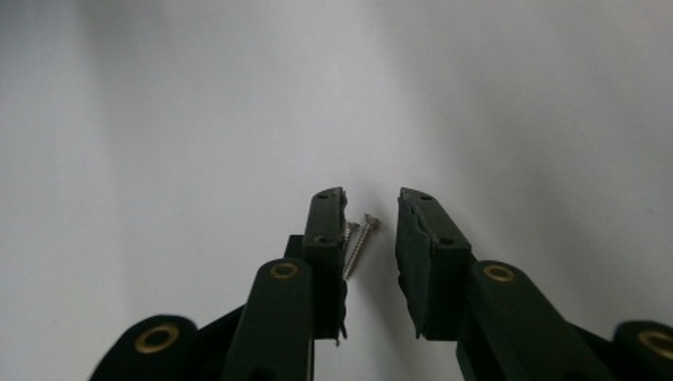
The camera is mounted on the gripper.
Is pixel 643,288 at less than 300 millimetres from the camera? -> yes
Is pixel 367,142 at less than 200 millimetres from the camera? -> yes
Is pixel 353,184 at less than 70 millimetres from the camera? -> no
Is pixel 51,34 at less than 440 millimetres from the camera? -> yes
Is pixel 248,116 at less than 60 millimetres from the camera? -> no
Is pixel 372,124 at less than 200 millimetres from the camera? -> yes
